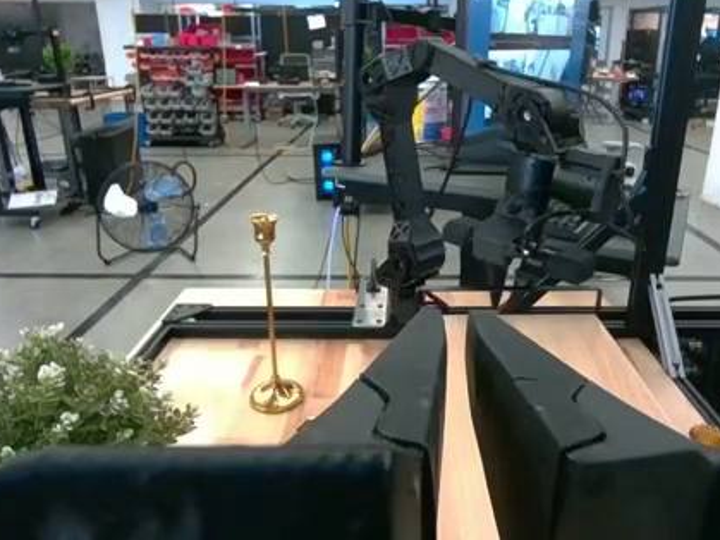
You point straight at the potted plant at [35, 396] after moving 0.241 m left and 0.156 m down.
For the fingertips to be even with the potted plant at [35, 396], the arm must advance 0.191 m.
